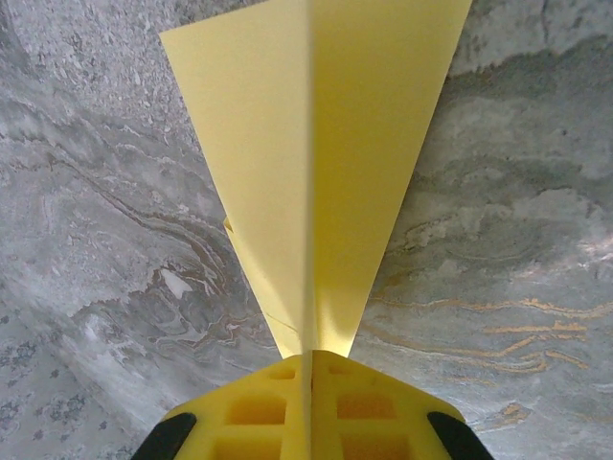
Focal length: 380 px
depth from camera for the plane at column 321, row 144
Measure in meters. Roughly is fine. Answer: The camera is 0.09 meters from the plane at column 321, row 144.
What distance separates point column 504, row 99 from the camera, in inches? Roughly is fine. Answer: Around 3 inches.
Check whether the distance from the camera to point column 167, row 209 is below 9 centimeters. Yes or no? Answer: No.
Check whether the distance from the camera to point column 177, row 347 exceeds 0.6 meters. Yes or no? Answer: No.
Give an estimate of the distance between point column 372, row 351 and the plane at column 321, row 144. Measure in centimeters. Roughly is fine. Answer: Straight line: 8 centimeters.
